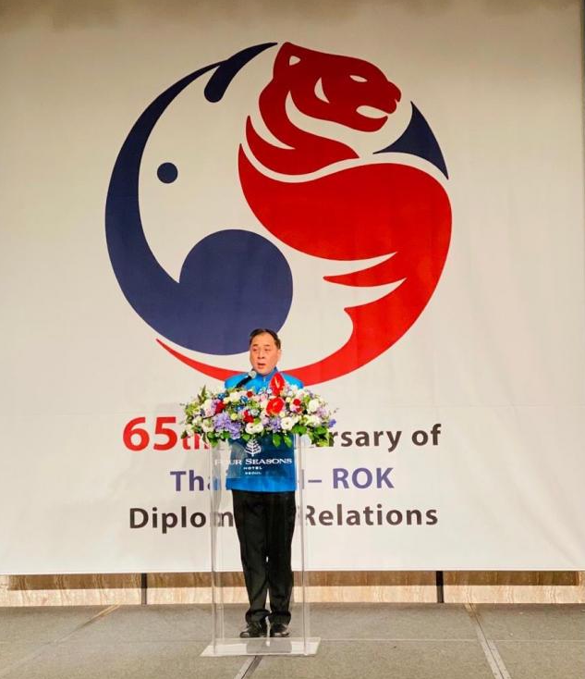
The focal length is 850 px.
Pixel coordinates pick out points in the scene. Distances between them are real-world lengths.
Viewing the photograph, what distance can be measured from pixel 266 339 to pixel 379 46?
215 centimetres

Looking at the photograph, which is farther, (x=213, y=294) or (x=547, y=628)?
(x=213, y=294)

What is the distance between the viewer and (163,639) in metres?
4.37

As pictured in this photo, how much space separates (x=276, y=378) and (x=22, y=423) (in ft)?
6.60

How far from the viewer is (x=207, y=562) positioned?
200 inches

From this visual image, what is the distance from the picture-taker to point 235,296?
5257mm

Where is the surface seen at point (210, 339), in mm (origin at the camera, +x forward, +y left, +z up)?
(5234, 504, 3)

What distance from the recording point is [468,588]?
516 cm

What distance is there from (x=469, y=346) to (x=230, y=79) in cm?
224

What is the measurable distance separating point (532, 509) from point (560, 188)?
1917 mm

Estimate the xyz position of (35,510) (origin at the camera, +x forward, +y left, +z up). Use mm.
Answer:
(5208, 1567, -1040)

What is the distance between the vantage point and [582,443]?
4967mm

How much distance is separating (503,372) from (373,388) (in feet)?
2.53

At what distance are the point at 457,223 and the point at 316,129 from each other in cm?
105

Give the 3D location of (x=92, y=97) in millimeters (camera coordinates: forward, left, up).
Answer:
(5469, 1280, 1549)

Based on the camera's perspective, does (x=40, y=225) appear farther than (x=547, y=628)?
Yes

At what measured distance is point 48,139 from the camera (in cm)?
545

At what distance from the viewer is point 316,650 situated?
13.2 ft

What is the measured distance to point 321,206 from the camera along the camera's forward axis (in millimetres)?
5260

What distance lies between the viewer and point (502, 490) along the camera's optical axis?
4990 mm

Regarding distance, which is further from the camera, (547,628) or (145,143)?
(145,143)
